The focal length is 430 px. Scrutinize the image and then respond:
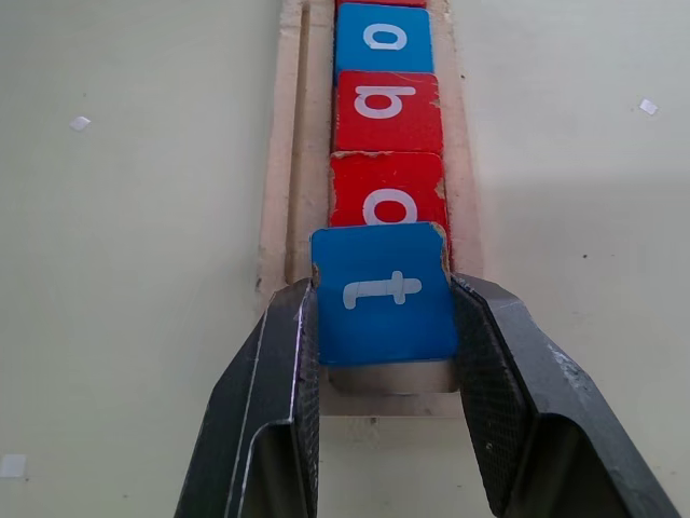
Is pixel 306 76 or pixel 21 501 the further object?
pixel 306 76

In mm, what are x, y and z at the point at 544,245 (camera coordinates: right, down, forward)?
(60, -4, 122)

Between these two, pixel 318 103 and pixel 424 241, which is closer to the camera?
pixel 424 241

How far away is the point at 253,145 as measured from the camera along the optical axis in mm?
131

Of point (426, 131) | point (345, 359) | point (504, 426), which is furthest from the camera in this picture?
point (426, 131)

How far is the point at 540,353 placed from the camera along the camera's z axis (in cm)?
6.5

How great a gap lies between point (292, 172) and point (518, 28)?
104mm

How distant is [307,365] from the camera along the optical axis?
0.240 ft

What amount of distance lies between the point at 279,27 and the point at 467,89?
0.068 metres

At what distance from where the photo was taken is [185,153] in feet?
0.426

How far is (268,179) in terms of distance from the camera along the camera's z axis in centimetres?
12.3

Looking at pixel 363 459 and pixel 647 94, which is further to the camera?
pixel 647 94

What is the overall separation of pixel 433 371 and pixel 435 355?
1.5 cm

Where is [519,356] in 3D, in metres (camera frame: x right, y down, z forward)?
(0.028, 0.015, 0.064)

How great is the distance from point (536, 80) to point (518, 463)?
0.132m

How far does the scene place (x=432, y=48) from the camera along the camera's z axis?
14.2 cm

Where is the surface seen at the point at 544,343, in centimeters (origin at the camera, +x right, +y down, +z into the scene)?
(3.2, 1.3, 6.6)

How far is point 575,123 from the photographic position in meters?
0.140

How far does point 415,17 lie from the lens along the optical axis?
14.2 centimetres

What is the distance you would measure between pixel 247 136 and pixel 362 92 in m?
0.038

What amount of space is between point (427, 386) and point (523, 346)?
0.128 feet

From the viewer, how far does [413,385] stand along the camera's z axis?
100mm

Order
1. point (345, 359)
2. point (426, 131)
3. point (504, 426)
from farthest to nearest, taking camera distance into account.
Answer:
point (426, 131) > point (345, 359) > point (504, 426)
